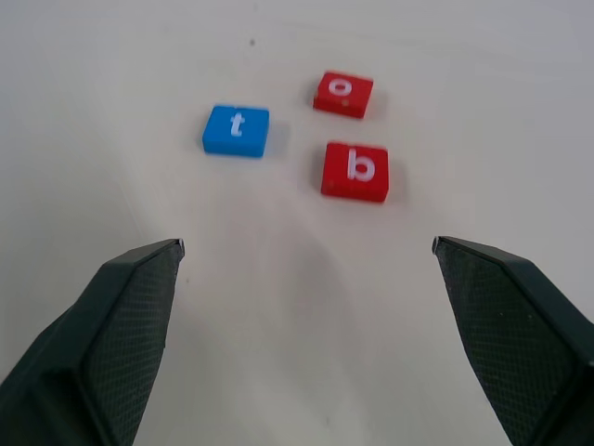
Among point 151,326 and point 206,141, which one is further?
point 206,141

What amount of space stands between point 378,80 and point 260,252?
0.155 meters

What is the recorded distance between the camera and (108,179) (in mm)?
185

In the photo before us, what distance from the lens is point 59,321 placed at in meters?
0.065

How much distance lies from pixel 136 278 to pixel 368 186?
4.87 inches

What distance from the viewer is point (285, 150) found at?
0.203 m

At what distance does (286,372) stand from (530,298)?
0.091 meters

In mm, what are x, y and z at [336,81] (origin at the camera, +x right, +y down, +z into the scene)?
(27, -86, 222)

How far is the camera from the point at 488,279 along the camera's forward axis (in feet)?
0.252

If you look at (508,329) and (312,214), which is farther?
(312,214)

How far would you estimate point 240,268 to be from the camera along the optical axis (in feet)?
0.523

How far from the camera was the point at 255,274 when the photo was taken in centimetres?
15.8

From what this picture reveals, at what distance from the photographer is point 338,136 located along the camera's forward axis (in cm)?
21.3

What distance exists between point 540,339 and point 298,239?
116mm

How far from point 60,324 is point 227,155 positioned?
14.6 centimetres

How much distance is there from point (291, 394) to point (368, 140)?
144 mm

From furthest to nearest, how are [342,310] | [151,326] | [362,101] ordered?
[362,101] → [342,310] → [151,326]

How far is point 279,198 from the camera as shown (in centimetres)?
18.4

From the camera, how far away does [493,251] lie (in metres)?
0.082

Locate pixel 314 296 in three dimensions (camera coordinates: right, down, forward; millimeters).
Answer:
(9, 31, 152)

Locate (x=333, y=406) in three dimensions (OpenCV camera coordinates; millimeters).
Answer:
(15, 64, 127)

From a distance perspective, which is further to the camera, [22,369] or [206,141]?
[206,141]

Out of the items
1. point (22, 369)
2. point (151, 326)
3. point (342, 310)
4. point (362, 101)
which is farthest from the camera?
point (362, 101)
